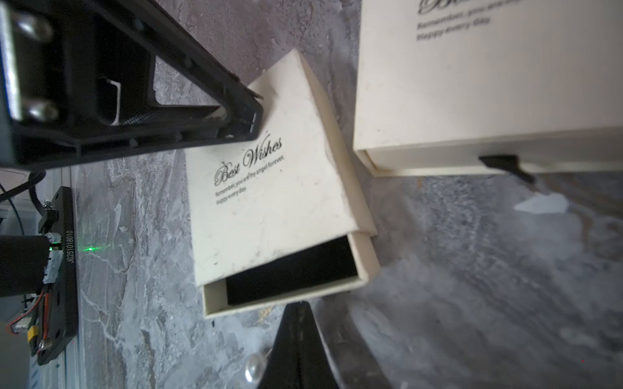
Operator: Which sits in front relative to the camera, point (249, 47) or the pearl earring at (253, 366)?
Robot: the pearl earring at (253, 366)
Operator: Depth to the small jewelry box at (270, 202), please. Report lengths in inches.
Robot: roughly 3.7 in
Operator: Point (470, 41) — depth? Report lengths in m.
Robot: roughly 0.063 m
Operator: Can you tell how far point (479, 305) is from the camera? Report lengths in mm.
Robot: roughly 77 mm
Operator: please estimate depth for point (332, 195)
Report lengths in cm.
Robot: roughly 7.9 cm
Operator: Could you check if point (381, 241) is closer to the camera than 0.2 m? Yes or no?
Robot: yes
